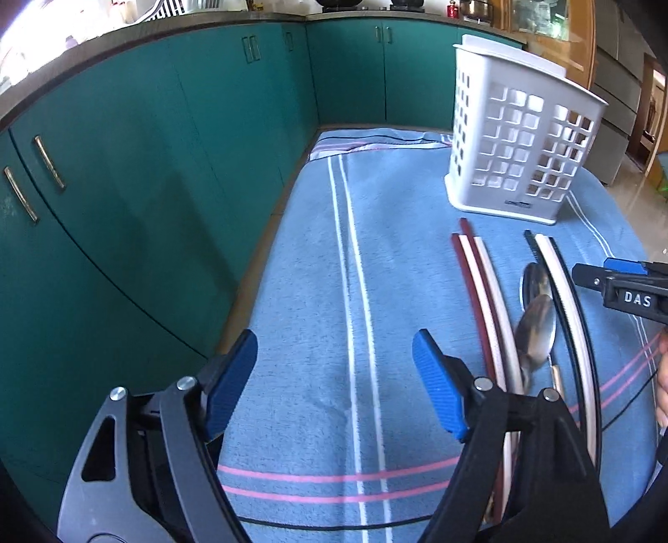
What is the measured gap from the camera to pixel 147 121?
31.9 cm

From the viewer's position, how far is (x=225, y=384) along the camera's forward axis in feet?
0.243

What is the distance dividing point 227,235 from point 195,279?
6.70 inches

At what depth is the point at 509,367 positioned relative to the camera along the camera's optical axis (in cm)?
13.2

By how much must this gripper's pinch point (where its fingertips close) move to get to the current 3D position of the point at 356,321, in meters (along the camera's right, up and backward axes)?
(0.016, -0.004, -0.041)

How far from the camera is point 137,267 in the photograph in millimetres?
362

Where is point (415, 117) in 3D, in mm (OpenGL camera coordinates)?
(497, 903, -1335)

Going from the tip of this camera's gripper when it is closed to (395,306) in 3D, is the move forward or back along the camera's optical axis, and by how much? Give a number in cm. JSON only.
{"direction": "forward", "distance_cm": 4.5}

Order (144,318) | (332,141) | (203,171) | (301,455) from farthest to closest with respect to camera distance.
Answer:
(203,171) > (144,318) > (332,141) > (301,455)

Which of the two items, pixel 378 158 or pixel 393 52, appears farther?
pixel 393 52

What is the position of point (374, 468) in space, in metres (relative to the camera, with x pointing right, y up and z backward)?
(0.023, -0.115, -0.110)

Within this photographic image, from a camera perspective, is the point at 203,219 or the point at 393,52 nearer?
the point at 203,219

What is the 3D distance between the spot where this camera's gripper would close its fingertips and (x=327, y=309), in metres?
0.050

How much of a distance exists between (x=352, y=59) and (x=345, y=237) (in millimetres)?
1431

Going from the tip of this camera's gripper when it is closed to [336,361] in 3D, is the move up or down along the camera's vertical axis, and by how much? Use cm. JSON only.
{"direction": "down", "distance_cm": 2.7}

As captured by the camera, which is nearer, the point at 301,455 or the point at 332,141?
the point at 301,455

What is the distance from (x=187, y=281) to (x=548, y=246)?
2.065 ft

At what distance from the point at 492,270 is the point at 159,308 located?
1.765 ft

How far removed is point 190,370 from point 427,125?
168.5cm

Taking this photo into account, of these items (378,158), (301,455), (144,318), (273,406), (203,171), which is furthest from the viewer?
(203,171)

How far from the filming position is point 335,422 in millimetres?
131

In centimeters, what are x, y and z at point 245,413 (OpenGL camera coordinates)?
(-5.7, -9.5, -13.7)

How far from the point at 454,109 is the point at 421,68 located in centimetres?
32.5

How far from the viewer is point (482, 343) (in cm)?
14.8

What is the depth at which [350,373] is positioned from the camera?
0.491 ft

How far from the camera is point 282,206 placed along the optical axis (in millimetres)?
1036

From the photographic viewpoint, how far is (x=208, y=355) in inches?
22.86
